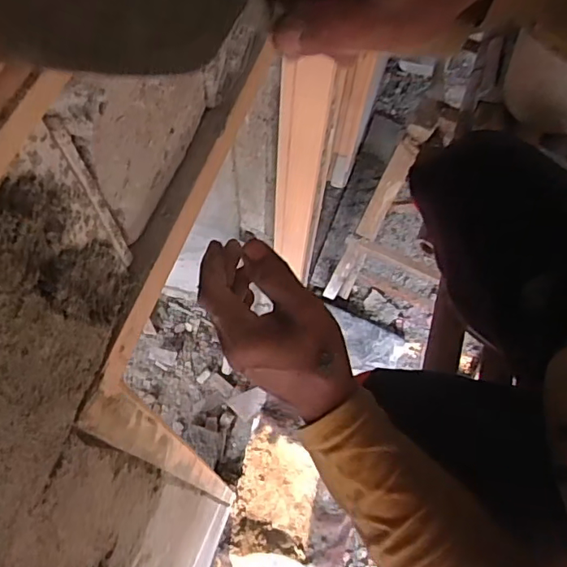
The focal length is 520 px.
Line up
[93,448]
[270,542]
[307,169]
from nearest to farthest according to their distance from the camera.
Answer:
[93,448] → [307,169] → [270,542]

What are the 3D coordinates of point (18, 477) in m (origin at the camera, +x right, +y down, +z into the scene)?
(-0.162, 0.118, 0.318)

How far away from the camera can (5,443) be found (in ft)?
0.953

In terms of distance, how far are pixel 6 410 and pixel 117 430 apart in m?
0.201

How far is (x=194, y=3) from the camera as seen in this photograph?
232 millimetres

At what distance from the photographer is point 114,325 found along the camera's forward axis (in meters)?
0.401

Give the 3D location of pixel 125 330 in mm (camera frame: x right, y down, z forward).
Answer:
(-128, 38, 423)

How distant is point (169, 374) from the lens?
2536 mm

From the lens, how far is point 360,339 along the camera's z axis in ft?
8.687

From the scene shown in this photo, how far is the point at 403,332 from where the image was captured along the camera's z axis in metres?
2.713

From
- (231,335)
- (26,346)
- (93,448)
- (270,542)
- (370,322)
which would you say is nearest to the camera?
(26,346)

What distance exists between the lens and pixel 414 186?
54.6 cm

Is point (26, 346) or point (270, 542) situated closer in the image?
point (26, 346)

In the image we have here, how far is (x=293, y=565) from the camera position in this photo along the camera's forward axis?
2.216m

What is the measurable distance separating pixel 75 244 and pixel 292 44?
17.9cm

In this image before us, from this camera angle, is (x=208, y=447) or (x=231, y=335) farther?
(x=208, y=447)

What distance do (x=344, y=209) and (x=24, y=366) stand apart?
271.1cm

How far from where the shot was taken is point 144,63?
228mm

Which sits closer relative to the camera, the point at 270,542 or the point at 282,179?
the point at 282,179

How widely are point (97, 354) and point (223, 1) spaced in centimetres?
25.4

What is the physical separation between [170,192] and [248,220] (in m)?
1.405

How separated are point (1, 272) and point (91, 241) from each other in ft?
0.341

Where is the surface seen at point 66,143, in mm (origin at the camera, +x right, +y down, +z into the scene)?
(-120, -77, 289)
